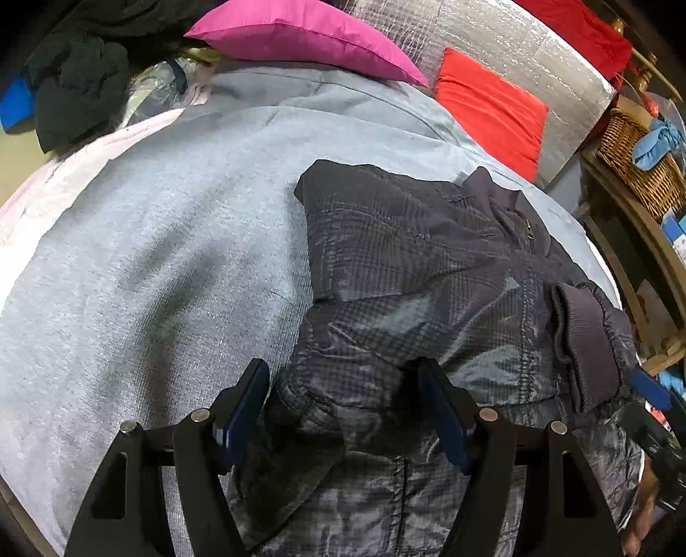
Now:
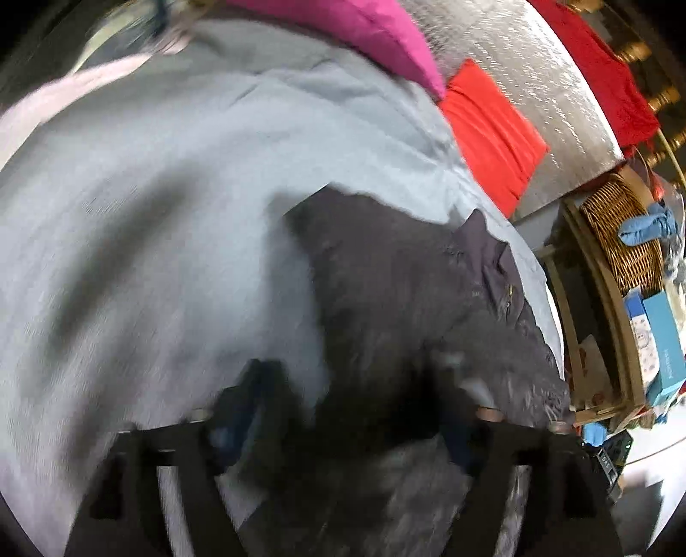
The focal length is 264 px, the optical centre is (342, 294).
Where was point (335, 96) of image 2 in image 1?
[339, 107]
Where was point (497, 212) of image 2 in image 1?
[516, 176]
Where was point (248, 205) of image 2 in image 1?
[289, 180]
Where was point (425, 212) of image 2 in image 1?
[434, 176]
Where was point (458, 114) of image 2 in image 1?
[453, 100]
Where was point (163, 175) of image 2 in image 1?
[225, 171]
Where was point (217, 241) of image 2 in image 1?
[271, 199]
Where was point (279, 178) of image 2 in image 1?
[308, 164]
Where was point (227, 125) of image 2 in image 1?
[262, 140]
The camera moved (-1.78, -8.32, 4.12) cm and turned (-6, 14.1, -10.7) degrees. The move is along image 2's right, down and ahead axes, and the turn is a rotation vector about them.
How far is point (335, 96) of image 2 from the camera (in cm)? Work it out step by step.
In image 1: (339, 107)
Lens distortion: too large to triangulate
Depth by eye ~ 27.9 cm
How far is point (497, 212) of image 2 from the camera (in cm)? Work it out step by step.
In image 1: (516, 176)
Lens distortion: too large to triangulate
Depth by eye ~ 53.2 cm
